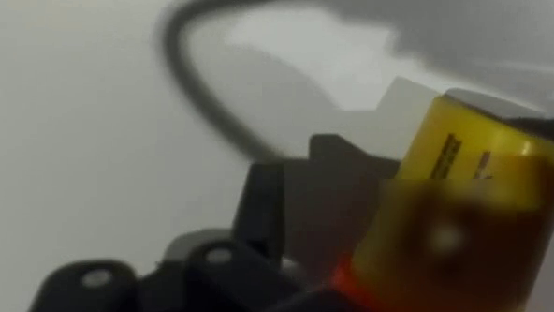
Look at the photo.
- Please report the distance between the lens and the surface at 475,125. I need it in mm. Just the number.
= 153
- Please report the distance between the lens and the surface at 202,207. I need it in mm. Just the number.
= 203
- Please report the distance between the lens and the surface at 261,25. I need it in mm. Just the number.
= 185
- Please report the distance between the lens and the surface at 318,131. I need it in mm. Just the number.
= 192
- Please report the distance between the lens and the surface at 419,48. I need it in mm. Just the number.
= 181
- Please report the distance between the lens and the surface at 177,19. I need it in mm. Just the number.
= 187
- distance from camera to the surface at 9,270 in mm? Just the number.
= 216
- What is the distance between the surface at 419,48 and the surface at 9,270, measured point to point in mm? Just the number.
= 137
